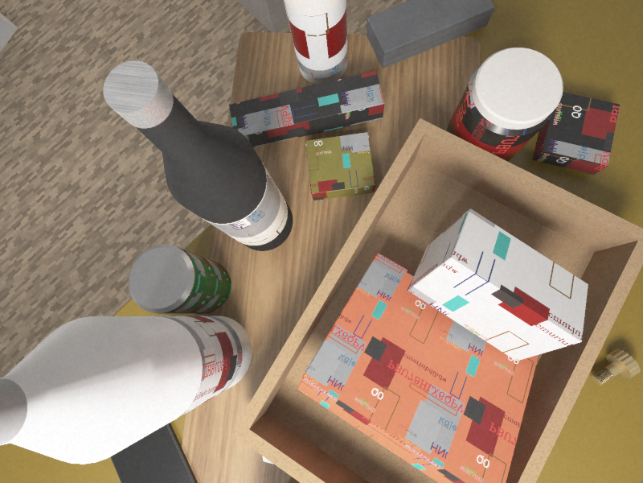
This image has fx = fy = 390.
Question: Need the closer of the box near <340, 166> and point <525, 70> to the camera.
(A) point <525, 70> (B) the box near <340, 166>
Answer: A

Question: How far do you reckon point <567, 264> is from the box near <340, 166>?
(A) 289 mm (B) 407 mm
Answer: A

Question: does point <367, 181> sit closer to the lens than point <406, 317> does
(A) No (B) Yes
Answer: A

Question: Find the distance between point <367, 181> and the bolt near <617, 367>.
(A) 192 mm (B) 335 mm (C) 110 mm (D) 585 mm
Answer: B

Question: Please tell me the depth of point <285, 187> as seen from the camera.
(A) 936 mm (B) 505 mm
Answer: B

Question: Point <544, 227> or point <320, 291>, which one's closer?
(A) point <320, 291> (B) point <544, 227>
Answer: A

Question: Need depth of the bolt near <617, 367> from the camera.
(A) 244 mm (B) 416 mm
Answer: B

